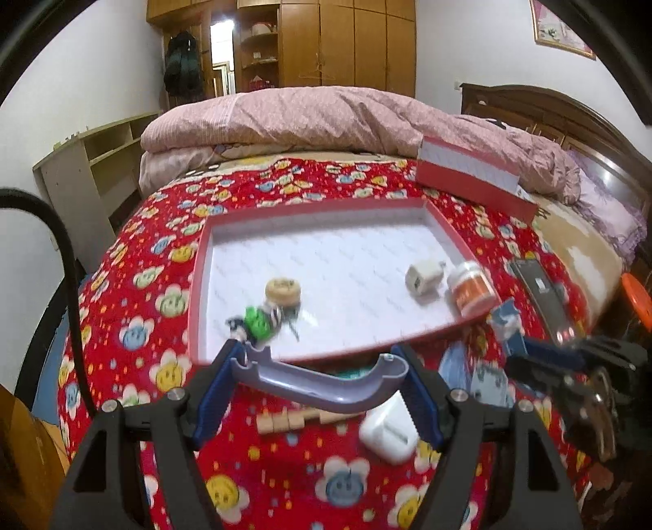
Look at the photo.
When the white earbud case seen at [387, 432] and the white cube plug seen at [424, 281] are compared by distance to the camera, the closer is the white earbud case.
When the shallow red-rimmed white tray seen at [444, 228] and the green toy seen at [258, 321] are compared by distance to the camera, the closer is the green toy.
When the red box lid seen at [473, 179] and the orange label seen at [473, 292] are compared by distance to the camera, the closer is the orange label.
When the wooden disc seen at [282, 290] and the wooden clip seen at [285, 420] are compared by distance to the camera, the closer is the wooden clip.
